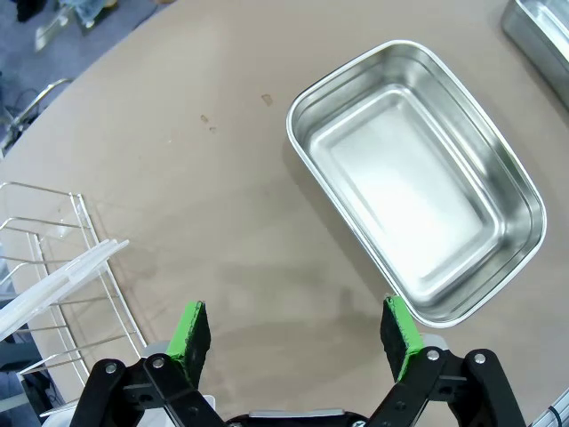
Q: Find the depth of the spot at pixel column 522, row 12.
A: about 19.8 cm
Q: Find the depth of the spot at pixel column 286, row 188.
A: about 25.7 cm
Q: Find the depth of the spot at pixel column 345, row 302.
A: about 24.0 cm
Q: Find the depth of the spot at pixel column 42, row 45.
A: about 156.7 cm
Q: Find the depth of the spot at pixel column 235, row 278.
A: about 25.4 cm
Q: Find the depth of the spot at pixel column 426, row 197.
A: about 23.9 cm
